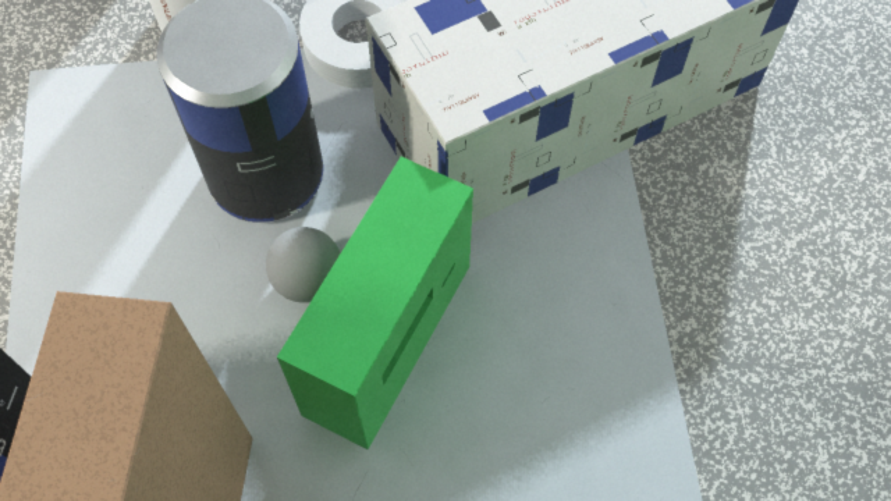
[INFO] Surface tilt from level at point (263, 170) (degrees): 90
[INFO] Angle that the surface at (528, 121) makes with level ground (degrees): 90
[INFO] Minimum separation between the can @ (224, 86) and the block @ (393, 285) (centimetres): 6
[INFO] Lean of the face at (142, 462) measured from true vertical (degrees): 0
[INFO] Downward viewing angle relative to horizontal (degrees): 64
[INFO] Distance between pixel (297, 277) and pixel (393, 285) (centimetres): 8
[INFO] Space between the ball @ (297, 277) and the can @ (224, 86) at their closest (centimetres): 2
